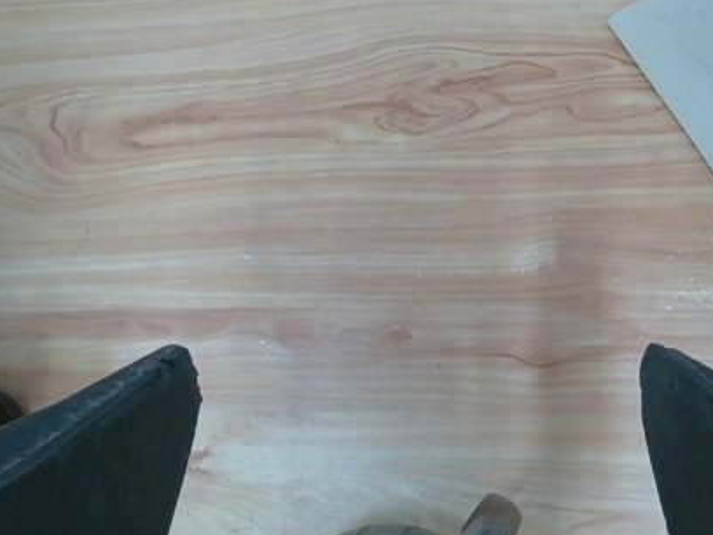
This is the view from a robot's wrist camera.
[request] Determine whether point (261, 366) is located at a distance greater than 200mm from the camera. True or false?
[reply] true
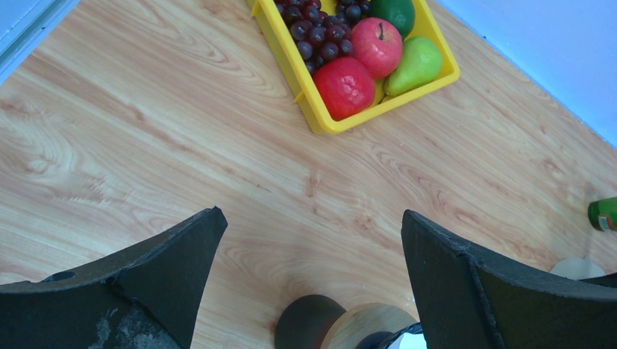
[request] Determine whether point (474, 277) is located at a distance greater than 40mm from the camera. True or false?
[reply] true
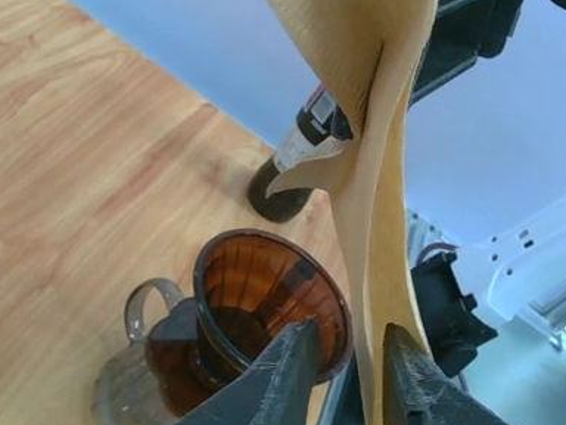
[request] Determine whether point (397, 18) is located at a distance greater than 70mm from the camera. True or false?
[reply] true
